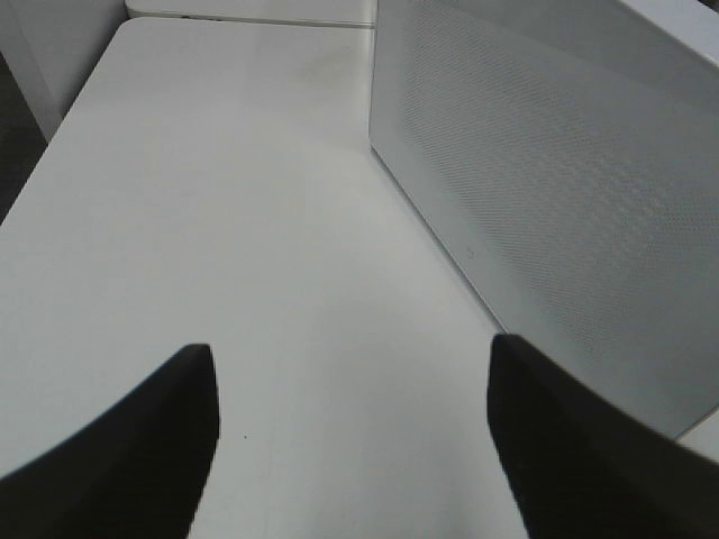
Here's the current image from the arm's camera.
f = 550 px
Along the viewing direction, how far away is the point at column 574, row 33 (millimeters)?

269 millimeters

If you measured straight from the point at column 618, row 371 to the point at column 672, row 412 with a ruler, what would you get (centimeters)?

3.5 centimeters

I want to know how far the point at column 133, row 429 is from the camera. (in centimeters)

8.4 centimeters

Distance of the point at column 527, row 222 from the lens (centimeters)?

34.8 centimeters

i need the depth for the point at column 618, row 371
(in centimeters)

30.9 centimeters

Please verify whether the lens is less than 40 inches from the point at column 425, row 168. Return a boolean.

True

